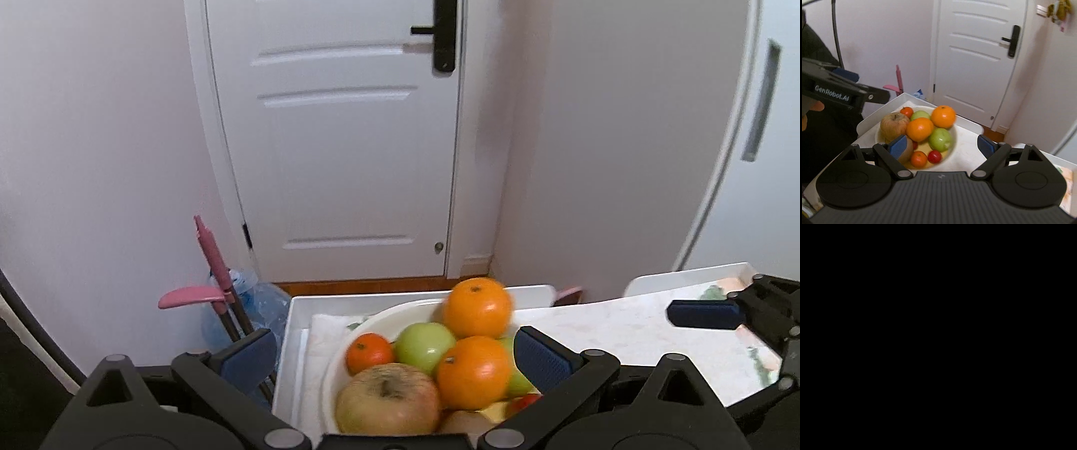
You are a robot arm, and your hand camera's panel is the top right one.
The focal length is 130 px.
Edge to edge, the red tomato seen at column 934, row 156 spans 28 millimetres.
